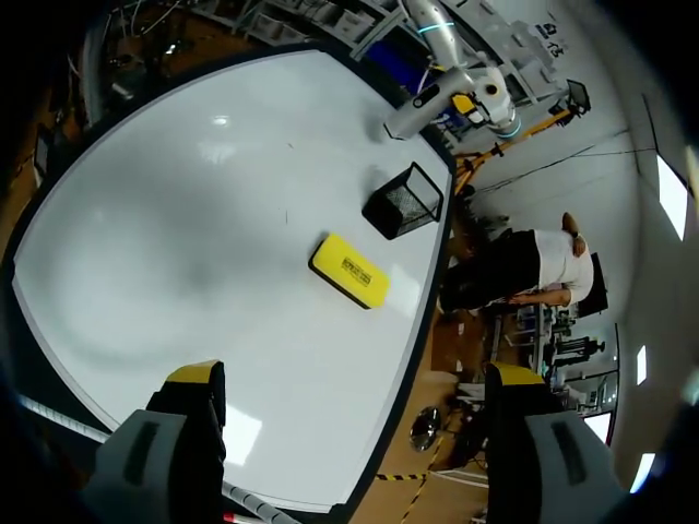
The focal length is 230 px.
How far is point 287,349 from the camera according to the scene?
0.788 feet

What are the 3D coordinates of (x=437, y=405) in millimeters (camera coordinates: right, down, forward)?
(637, 1072, 1470)

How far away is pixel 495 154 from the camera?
140.3 cm

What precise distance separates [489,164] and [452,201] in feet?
6.820

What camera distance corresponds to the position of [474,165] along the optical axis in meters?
1.647

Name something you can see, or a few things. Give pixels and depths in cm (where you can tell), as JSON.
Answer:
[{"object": "mesh holder", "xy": [402, 199]}, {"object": "eraser", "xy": [350, 270], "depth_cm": 28.9}]

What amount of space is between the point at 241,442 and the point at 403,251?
1.238ft

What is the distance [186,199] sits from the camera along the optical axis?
8.10 inches

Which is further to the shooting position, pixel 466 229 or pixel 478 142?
pixel 466 229

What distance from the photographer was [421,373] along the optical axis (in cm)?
144.3

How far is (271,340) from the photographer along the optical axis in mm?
233

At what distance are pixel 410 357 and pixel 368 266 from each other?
0.550 feet

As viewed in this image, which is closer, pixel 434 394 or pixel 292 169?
pixel 292 169

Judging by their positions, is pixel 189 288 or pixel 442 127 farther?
pixel 442 127

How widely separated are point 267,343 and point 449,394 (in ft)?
6.162

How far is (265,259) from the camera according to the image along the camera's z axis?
9.97 inches

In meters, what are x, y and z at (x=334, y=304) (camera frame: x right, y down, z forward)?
(-0.026, 0.047, 0.292)

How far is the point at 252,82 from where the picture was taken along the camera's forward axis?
0.295 m
